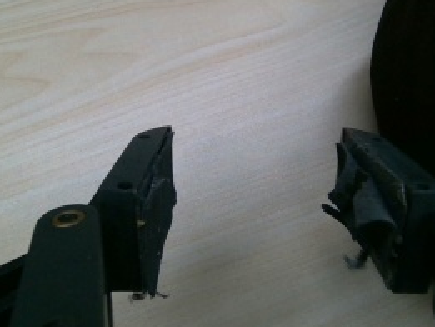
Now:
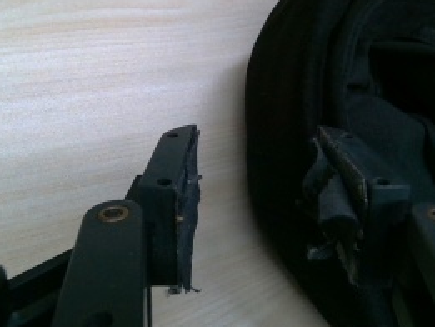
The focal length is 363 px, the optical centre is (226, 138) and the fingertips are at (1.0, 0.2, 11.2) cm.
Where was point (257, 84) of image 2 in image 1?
[386, 88]
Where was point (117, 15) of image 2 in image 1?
[218, 50]
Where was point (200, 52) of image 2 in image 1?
[312, 66]
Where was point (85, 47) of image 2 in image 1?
[192, 90]
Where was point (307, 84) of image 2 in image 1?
out of view
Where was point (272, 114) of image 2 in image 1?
[414, 121]
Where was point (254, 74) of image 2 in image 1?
[380, 76]
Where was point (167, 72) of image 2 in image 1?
[278, 96]
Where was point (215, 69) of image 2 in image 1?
[332, 81]
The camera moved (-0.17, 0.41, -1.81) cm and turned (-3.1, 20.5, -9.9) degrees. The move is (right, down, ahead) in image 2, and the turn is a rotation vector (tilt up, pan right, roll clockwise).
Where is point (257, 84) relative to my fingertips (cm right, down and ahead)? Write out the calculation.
In image 1: (386, 88)
Lens distortion: small
With the camera's turn undone = (386, 88) rotated by (3.1, -20.5, 9.9) degrees = (255, 88)
Disparity in y = 88 - 84 = 4 px, too small to triangulate
Estimated depth ≈ 16.8 cm
Right of the camera = (x - centre x) * depth / focal length = (257 - 226) * 16.8 / 363 = 1.4 cm
Down from the camera = (y - centre y) * depth / focal length = (84 - 138) * 16.8 / 363 = -2.5 cm
From the fingertips = (right, down, depth) - fingertips = (1.4, -2.5, 16.8) - (1.0, 0.2, 11.2) = (0.4, -2.7, 5.6) cm
Between the fingers? no
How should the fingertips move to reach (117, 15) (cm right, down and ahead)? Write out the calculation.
In image 1: (218, 50)
Lens distortion: small
With the camera's turn undone = (218, 50) rotated by (3.1, -20.5, 9.9) degrees = (100, 10)
Disparity in x = 100 - 117 = -17 px
Pixels from centre = 100 - 226 = -126 px
Depth = (focal length * move right - pixels from centre * move ahead) / disparity = (363 * (-0.17) - (-126) * (-1.81)) / (-17) = (-61.71 - 228.06) / (-17) = -289.77 / (-17) = 17.0 cm
Right of the camera = (x - centre x) * depth / focal length = (117 - 226) * 17.0 / 363 = -5.1 cm
Down from the camera = (y - centre y) * depth / focal length = (15 - 138) * 17.0 / 363 = -5.8 cm
From the fingertips = (right, down, depth) - fingertips = (-5.1, -5.8, 17.0) - (1.0, 0.2, 11.2) = (-6.1, -6.0, 5.8) cm
Between the fingers? no
